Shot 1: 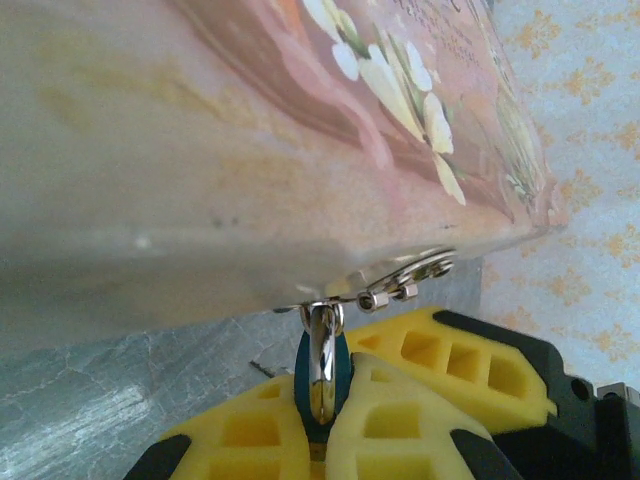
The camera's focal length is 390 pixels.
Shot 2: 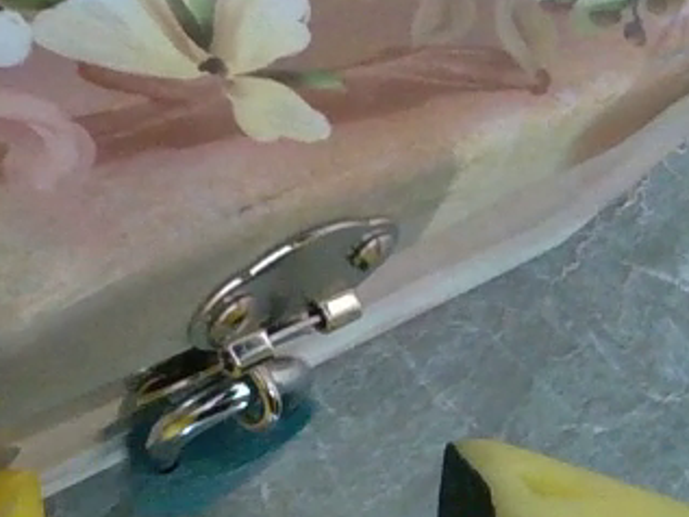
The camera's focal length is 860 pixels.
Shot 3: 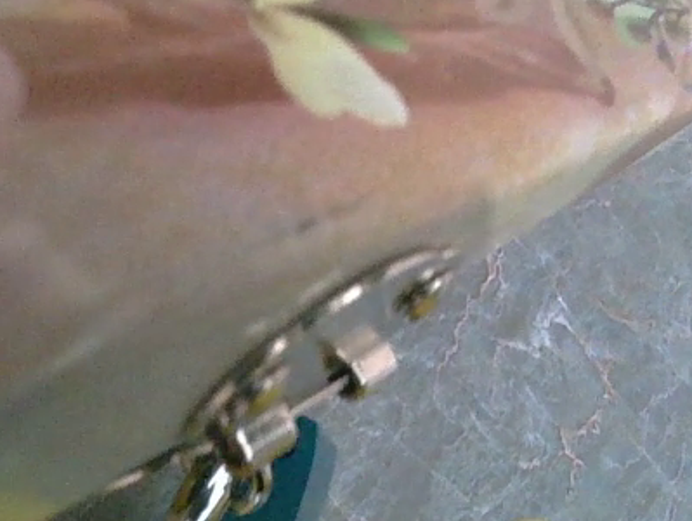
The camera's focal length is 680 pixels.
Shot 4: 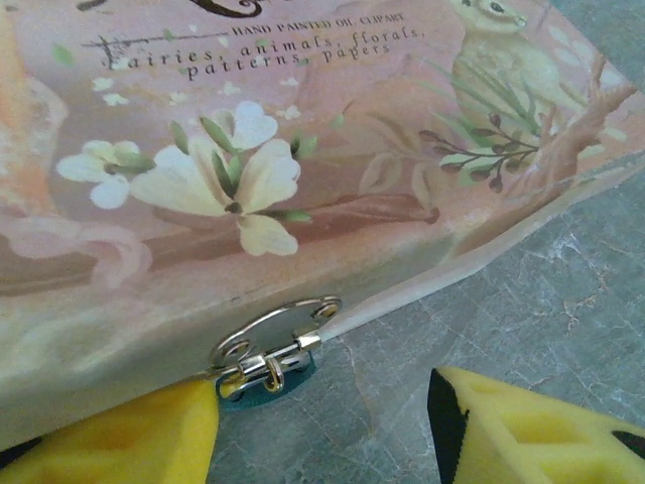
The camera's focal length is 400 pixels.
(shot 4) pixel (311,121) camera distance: 7.7 centimeters
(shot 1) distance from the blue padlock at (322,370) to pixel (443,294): 40.5 centimeters
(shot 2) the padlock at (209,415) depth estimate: 9.2 centimeters
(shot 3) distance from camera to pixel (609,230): 23.0 centimeters
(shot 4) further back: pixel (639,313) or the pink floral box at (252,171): Pixel (639,313)
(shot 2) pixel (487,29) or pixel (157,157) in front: Pixel (157,157)
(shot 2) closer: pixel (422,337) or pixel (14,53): Pixel (14,53)
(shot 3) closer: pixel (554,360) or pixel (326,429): Pixel (326,429)
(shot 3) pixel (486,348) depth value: 16.7 centimeters
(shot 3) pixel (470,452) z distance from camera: 14.8 centimeters
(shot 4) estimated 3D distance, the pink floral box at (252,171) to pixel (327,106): 2.4 centimeters
